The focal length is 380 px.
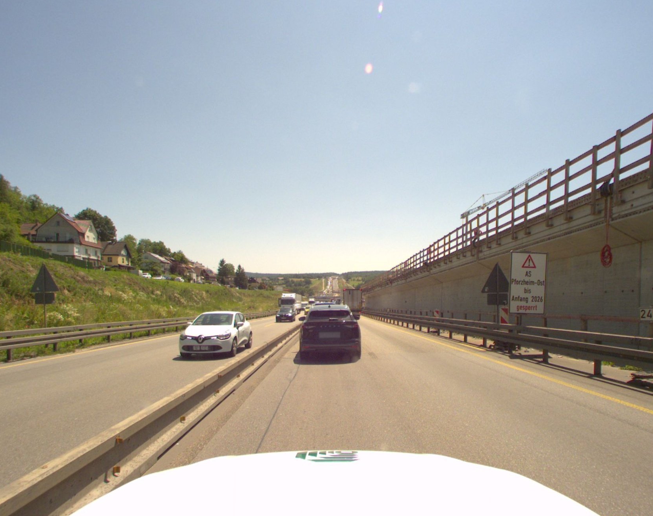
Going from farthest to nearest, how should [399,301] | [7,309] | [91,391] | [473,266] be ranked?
[399,301] → [473,266] → [7,309] → [91,391]

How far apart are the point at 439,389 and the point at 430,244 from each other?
25.4 meters

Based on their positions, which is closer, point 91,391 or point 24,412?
point 24,412

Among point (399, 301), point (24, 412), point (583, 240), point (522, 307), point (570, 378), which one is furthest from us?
point (399, 301)

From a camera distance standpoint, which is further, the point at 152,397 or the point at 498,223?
the point at 498,223

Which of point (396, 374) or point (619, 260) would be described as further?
point (619, 260)

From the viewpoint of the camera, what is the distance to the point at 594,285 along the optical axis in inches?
534

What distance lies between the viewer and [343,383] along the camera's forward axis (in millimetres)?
7376

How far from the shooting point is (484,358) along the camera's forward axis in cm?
1068

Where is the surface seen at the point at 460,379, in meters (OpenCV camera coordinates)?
(2.78, 2.48, 7.65)

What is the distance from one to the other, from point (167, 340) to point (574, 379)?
1685 cm

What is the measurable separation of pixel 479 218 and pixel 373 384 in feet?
53.7

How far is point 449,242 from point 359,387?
21.0 meters

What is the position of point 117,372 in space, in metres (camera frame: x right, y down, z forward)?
(-5.17, 2.80, 9.11)

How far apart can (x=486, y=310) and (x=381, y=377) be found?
12829 mm

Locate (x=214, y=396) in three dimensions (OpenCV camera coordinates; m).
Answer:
(-1.78, 2.20, 5.89)

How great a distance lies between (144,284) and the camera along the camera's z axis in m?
50.6

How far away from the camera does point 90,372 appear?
29.5ft

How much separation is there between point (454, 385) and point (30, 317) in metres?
18.2

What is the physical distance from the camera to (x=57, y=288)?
13874 millimetres

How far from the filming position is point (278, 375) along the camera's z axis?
27.3 feet

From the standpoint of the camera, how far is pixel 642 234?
11331mm

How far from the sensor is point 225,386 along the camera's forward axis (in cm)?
652
